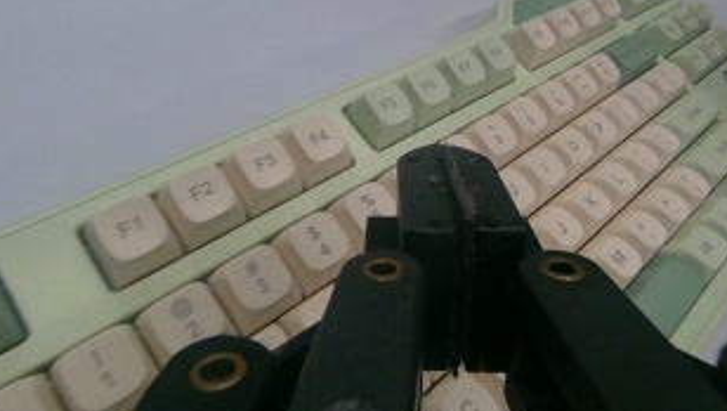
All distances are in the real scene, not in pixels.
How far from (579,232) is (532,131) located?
40 millimetres

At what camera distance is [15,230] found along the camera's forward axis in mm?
128

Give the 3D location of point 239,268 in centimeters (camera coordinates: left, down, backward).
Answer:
(3.0, 1.5, -12.8)

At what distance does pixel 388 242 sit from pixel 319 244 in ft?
0.158

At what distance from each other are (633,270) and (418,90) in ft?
0.299

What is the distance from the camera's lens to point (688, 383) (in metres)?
0.052

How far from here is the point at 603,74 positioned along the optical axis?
8.20 inches

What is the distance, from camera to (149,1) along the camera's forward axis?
22.4cm

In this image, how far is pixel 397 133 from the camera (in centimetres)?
16.8

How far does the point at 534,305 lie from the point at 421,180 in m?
0.035

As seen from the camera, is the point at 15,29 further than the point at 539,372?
Yes

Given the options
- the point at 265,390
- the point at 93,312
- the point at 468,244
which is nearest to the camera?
the point at 265,390

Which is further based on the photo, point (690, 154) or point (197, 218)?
point (690, 154)

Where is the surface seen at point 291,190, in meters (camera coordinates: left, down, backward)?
(0.020, -0.005, -0.147)

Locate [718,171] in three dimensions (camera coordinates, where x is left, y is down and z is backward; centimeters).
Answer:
(-14.2, -1.4, -19.7)

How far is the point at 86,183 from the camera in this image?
0.565ft

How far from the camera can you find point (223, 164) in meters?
0.142

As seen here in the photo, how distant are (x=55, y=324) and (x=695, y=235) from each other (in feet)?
0.649

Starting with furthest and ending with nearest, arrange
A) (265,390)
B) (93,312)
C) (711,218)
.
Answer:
(711,218) > (93,312) > (265,390)

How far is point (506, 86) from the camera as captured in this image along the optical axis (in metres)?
0.198

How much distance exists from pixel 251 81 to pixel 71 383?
137mm

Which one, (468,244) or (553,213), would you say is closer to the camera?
(468,244)

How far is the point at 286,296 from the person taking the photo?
0.428ft
